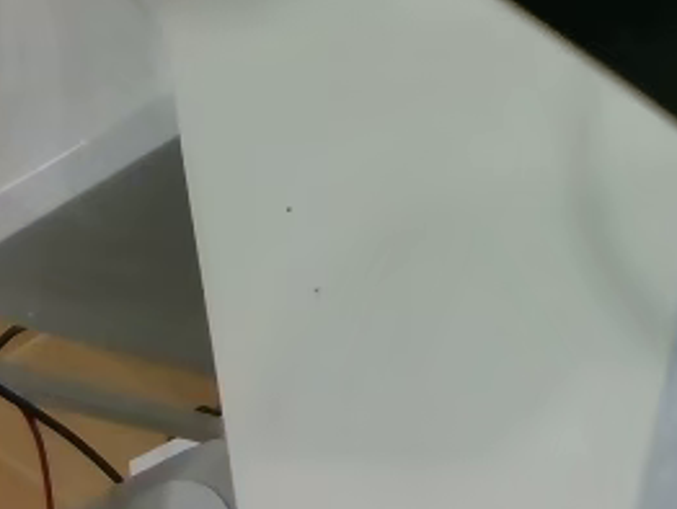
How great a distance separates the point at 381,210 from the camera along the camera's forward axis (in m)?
0.390

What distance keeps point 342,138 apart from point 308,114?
0.048 ft

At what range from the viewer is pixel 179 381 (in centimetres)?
146.2

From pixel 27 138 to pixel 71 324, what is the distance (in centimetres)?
19.7

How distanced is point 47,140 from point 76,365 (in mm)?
437

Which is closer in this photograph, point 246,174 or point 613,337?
point 613,337

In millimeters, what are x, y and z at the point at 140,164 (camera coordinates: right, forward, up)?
(-122, 991, 57)

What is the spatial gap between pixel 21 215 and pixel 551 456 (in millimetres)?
743

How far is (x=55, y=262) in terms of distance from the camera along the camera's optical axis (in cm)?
109.2

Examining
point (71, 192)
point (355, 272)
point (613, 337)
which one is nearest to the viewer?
point (613, 337)

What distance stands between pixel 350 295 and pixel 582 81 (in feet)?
0.260

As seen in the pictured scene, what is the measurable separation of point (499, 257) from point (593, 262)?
0.026 meters

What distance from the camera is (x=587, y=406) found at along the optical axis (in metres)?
0.338

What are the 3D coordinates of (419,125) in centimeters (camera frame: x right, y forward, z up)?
(2.0, 38.9, 3.2)

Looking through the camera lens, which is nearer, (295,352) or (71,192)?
(295,352)

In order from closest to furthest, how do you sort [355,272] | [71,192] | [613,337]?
[613,337] → [355,272] → [71,192]

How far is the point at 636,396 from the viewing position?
0.331 meters

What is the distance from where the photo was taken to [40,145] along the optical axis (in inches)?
40.69

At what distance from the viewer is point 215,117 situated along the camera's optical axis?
1.434 ft

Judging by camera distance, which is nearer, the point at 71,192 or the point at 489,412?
the point at 489,412

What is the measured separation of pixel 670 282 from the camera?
33.2cm

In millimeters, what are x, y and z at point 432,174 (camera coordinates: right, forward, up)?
(23, 382, 20)

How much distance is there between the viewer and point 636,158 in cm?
34.5
